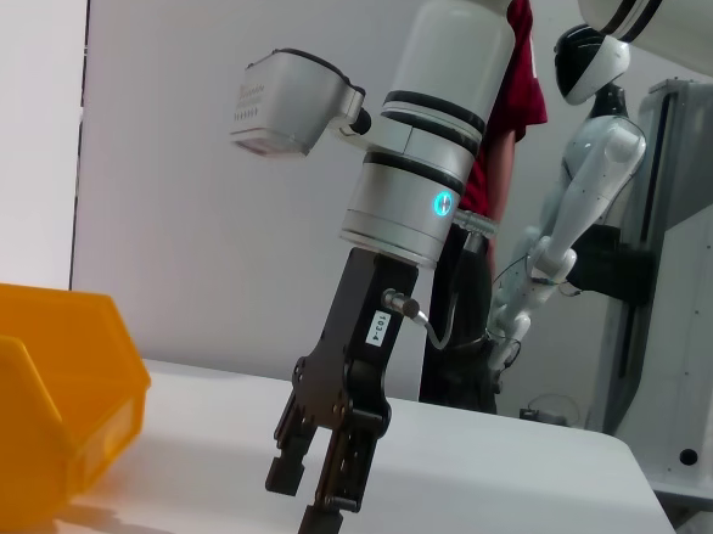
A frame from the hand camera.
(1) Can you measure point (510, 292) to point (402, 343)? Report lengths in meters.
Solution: 1.23 m
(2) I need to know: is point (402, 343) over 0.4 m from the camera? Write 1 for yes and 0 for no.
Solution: 1
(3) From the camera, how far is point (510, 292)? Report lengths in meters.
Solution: 1.98 m
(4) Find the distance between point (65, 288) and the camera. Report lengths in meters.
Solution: 0.83 m
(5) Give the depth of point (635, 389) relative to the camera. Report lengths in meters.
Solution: 2.00 m
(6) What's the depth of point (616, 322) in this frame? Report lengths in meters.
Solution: 2.03 m
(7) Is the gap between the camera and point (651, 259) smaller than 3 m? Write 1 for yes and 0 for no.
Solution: 1
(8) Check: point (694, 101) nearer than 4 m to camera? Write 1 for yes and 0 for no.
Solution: 1
